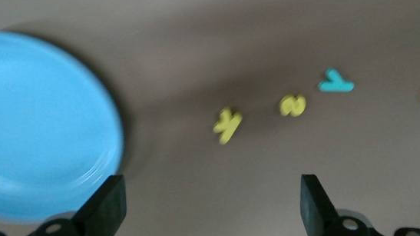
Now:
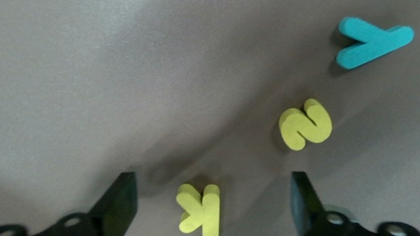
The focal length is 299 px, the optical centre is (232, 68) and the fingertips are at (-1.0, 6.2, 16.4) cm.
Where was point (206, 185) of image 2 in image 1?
[236, 111]
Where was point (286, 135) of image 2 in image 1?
[282, 107]
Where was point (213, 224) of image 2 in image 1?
[230, 132]
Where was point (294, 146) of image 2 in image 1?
[283, 113]
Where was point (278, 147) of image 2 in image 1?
[275, 110]
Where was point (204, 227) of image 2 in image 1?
[225, 131]
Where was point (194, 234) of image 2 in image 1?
[217, 134]
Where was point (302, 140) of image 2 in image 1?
[288, 112]
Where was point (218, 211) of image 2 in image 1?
[236, 126]
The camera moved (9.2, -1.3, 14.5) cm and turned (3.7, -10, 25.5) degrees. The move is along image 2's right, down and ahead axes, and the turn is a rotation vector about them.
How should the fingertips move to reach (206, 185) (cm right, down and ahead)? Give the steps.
Same point in image 1: (236, 111)
Lens distortion: small
Without the rotation = (236, 111) rotated by (-3.7, 10, -25.5) degrees = (311, 114)
Shift in x = 311 - 206 = 105 px
Pixels from centre = 311 - 232 = 79 px
Depth = (focal length · move right - pixels from centre · move ahead) / shift = (299 · 9.2 - 79 · 14.5) / 105 = (2750.8 - 1145.5) / 105 = 1605.3 / 105 = 15.3 cm
Right of the camera = (x - centre x) · depth / focal length = (206 - 232) · 15.3 / 299 = -1.3 cm
Down from the camera = (y - centre y) · depth / focal length = (185 - 68) · 15.3 / 299 = 6.0 cm
From the fingertips = (right, down, depth) - fingertips = (-1.3, 6.0, 15.3) - (-1.0, 6.2, 16.4) = (-0.3, -0.2, -1.1) cm
Between the fingers? yes
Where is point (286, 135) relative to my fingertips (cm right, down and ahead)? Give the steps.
Same point in image 1: (282, 107)
Lens distortion: small
Without the rotation = (282, 107) rotated by (-3.7, 10, -25.5) degrees = (354, 90)
Shift in x = 354 - 286 = 68 px
Pixels from centre = 354 - 232 = 122 px
Depth = (focal length · move right - pixels from centre · move ahead) / shift = (299 · 9.2 - 122 · 14.5) / 68 = (2750.8 - 1769) / 68 = 981.8 / 68 = 14.4 cm
Right of the camera = (x - centre x) · depth / focal length = (286 - 232) · 14.4 / 299 = 2.6 cm
Down from the camera = (y - centre y) · depth / focal length = (135 - 68) · 14.4 / 299 = 3.2 cm
From the fingertips = (right, down, depth) - fingertips = (2.6, 3.2, 14.4) - (-1.0, 6.2, 16.4) = (3.6, -3.0, -2.0) cm
Between the fingers? no
